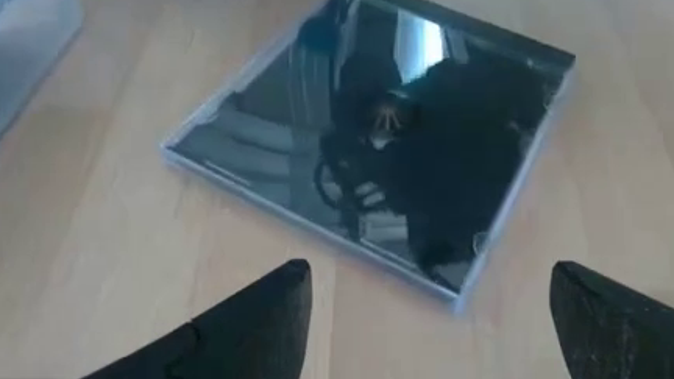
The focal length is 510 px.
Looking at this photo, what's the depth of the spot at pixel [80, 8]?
The z-distance from the camera to the spot at pixel [80, 8] is 9.6 in.
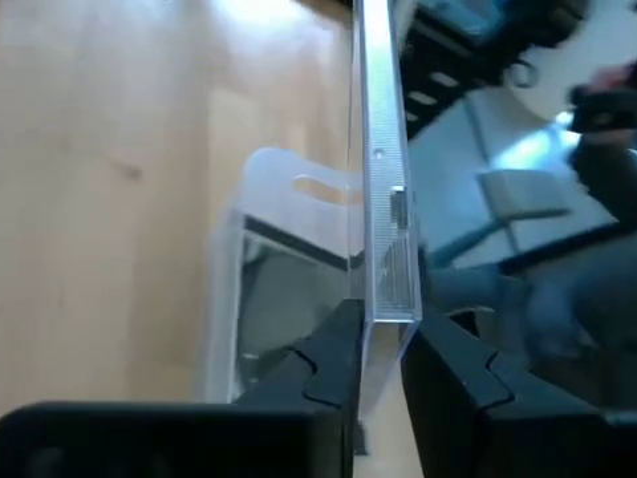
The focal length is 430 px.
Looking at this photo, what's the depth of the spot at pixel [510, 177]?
The z-distance from the camera to the spot at pixel [510, 177] is 31.0 in.
